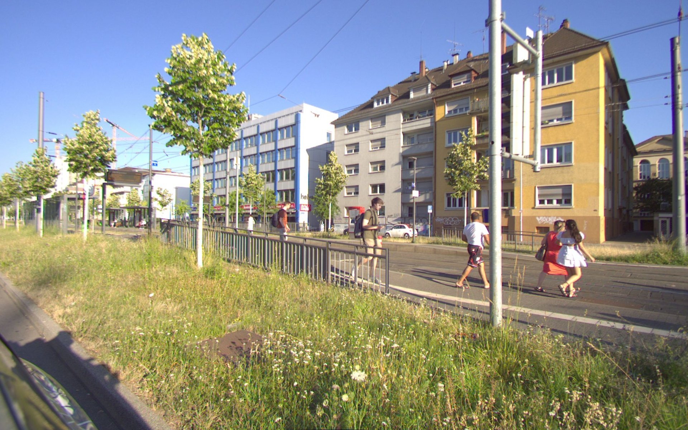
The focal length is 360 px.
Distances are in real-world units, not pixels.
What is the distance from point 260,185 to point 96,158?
18189 mm

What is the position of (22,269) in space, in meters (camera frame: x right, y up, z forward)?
(-7.96, -1.36, 9.00)

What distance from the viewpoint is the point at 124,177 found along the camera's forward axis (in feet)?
60.8

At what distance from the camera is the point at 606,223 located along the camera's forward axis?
97.0 feet

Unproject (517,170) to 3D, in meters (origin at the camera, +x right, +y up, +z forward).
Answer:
(15.71, 3.70, 31.42)

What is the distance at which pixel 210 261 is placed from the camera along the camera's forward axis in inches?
315

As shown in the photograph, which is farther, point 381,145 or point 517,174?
point 381,145

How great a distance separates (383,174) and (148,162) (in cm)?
3269

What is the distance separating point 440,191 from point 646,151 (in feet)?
228

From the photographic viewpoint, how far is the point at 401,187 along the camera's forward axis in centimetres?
4264

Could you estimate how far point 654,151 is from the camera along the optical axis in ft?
254

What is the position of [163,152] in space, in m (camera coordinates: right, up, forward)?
(-15.00, 5.10, 30.67)

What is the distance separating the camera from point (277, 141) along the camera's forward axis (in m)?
58.5

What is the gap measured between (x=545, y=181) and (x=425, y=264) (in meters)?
23.5

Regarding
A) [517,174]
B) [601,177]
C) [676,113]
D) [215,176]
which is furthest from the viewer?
[215,176]

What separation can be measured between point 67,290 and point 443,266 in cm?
967

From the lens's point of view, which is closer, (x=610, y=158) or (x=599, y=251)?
(x=599, y=251)

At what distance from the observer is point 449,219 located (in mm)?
38198

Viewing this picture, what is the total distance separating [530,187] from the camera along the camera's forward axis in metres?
30.6

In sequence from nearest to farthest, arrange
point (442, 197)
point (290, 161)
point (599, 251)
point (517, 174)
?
point (599, 251) < point (517, 174) < point (442, 197) < point (290, 161)

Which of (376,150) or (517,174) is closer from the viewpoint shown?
(517,174)

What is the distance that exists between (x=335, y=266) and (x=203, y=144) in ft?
13.5

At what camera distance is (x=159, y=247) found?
33.6 ft
